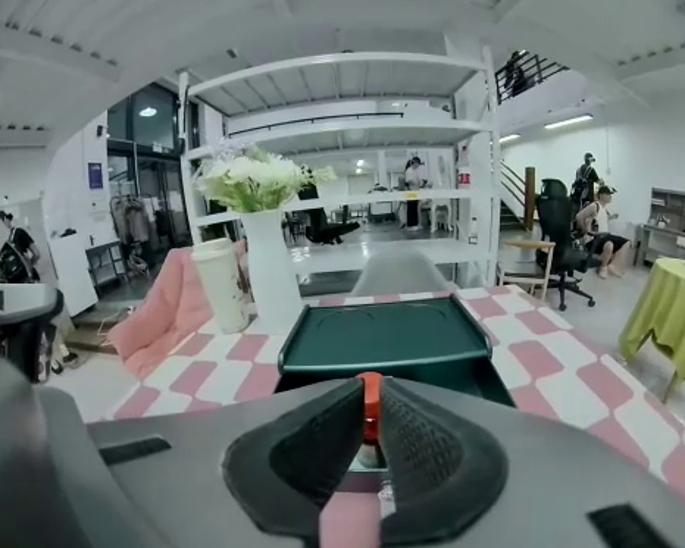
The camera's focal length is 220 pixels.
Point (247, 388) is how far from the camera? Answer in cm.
30.5 cm
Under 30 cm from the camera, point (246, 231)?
no
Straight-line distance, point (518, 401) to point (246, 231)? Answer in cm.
50.0 cm
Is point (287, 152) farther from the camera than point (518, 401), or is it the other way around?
point (287, 152)
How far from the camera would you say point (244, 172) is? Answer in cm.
31.8 cm
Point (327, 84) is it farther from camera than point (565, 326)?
yes
